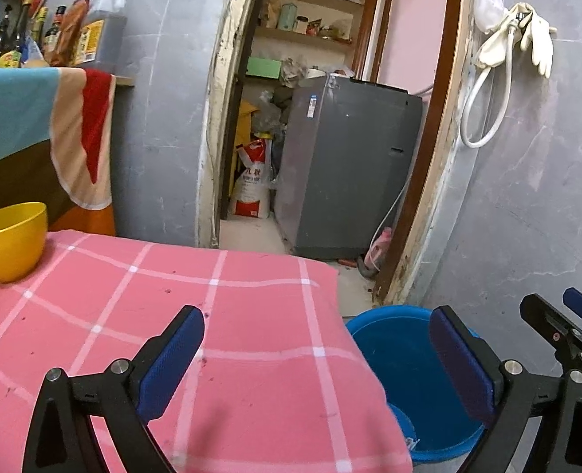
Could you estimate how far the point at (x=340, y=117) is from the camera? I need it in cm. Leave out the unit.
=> 98.8
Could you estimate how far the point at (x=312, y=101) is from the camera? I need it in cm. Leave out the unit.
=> 102.3
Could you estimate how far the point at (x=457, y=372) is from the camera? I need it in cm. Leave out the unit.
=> 7.5
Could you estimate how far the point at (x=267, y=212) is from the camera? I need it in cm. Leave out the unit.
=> 169.3
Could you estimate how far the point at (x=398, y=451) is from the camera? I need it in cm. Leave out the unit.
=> 14.4
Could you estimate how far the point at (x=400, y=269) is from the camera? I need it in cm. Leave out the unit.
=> 95.4
